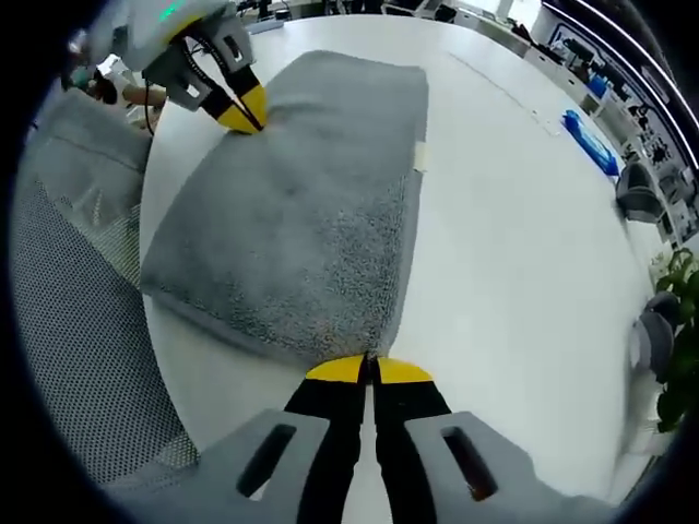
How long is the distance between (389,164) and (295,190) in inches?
2.94

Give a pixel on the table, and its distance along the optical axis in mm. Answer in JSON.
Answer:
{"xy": [513, 240], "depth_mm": 163}

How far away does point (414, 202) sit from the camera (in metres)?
0.161

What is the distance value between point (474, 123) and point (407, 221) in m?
0.179

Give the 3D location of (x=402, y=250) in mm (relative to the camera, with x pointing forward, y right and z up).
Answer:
(144, 26, 2)

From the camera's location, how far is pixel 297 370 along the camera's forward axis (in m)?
0.118

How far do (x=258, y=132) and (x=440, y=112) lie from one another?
0.643 ft

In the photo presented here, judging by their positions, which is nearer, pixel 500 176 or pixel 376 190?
pixel 376 190

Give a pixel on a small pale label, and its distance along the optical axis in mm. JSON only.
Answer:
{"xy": [419, 159], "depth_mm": 180}

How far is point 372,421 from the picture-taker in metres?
0.111

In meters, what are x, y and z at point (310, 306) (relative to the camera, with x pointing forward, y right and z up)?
(0.125, -0.029, -0.029)

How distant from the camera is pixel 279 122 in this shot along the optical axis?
0.579ft

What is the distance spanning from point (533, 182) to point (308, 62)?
0.323 meters

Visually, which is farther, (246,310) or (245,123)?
(245,123)

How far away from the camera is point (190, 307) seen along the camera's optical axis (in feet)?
0.385

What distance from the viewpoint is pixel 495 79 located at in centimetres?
30.3

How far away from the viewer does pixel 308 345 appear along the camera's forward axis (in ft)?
0.383

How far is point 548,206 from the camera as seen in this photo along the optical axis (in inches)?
7.22

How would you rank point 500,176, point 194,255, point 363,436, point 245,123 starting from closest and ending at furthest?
point 363,436 → point 194,255 → point 245,123 → point 500,176
